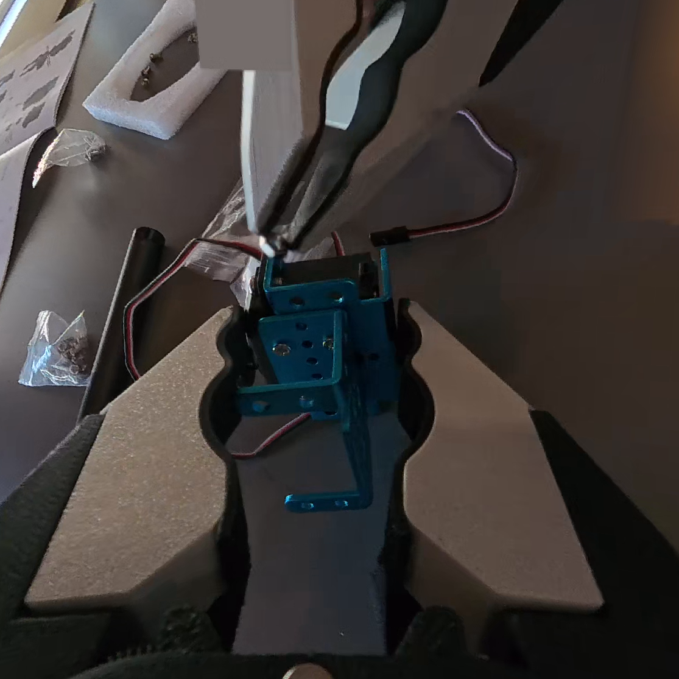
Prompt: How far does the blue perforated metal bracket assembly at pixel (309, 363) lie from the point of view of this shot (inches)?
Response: The depth is 5.3 in.

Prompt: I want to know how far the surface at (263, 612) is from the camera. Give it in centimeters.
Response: Roughly 14.8 cm from the viewpoint.

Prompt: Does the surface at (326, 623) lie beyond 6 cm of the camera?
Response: yes

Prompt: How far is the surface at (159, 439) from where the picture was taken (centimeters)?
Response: Maybe 8.6 cm.

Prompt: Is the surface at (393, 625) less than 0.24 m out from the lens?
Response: yes

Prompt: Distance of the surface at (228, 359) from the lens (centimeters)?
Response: It's about 10.7 cm away.

